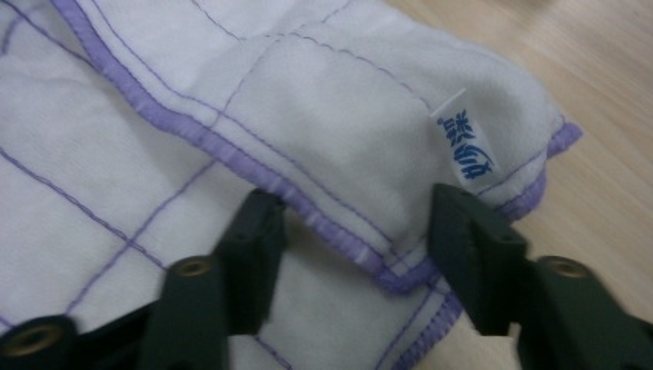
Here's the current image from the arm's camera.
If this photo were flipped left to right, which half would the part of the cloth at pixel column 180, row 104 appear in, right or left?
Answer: right
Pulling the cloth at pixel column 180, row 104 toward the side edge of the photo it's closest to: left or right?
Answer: left
